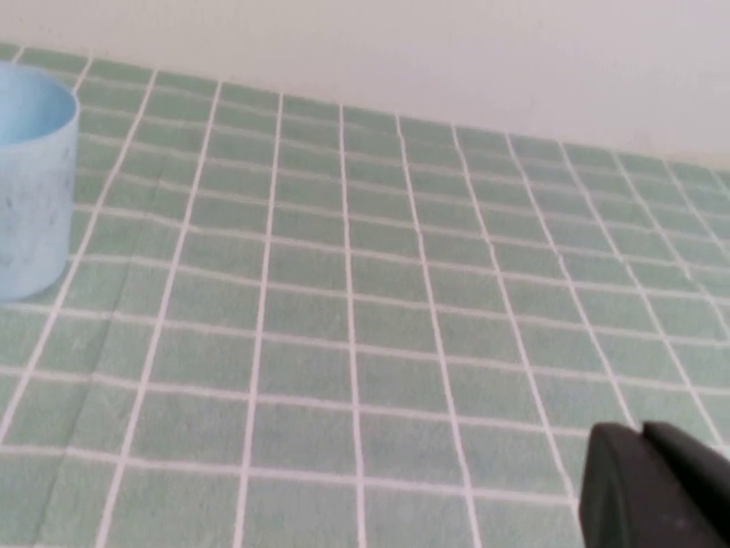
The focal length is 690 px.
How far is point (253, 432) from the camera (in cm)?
29.7
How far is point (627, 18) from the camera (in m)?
0.542
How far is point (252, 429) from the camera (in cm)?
29.8
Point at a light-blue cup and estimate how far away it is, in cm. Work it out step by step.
Location: (39, 109)
Edge pixels: (39, 71), (39, 290)
Apparent span = 290 − 71 = 219 px
Actual span ≈ 10.1 cm
Depth = focal length × actual span / apparent span = 690 × 10.1 / 219 = 31.8 cm
